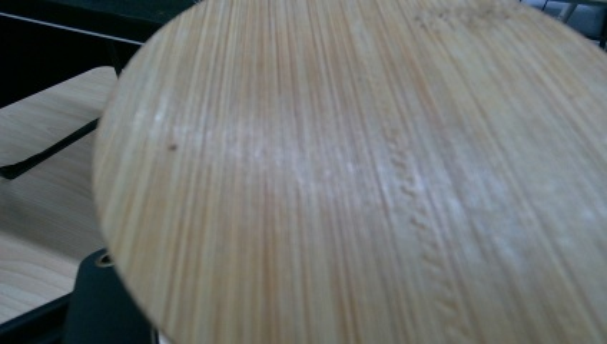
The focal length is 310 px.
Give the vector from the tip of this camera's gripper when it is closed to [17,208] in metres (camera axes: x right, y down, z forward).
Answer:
(-0.311, 0.032, 0.215)

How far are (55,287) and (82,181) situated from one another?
0.460 ft

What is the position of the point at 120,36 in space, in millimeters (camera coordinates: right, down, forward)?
(-102, -76, 174)

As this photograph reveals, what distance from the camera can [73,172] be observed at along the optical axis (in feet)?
1.22

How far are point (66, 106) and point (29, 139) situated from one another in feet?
0.28

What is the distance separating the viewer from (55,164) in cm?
38.2

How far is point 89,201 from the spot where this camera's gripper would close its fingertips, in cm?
33.6

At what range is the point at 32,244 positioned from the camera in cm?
29.6

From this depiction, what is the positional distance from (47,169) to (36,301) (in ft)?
0.60

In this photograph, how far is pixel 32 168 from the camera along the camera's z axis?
37.2cm

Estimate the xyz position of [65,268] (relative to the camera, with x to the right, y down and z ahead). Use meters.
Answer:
(-0.214, 0.087, 0.278)

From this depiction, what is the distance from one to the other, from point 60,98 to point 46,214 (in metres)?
0.25

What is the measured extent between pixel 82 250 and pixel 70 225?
4.0 cm

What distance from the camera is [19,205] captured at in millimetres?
329

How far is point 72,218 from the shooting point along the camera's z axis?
1.056ft

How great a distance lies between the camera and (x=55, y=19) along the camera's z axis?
0.18m

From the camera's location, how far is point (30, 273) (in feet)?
0.90

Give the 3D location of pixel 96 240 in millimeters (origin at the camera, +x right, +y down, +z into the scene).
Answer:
(-203, 67, 304)

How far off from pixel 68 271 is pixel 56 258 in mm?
22

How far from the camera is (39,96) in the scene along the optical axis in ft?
1.58
